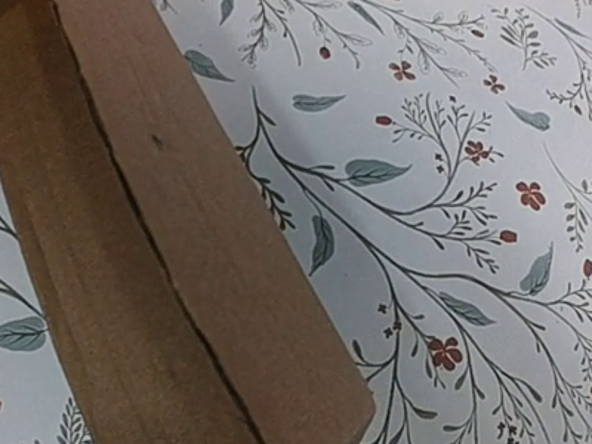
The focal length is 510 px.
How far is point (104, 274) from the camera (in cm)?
10.9
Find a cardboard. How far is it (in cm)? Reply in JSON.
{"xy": [212, 298], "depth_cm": 9.5}
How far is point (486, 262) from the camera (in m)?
0.22
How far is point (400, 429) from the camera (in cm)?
19.7
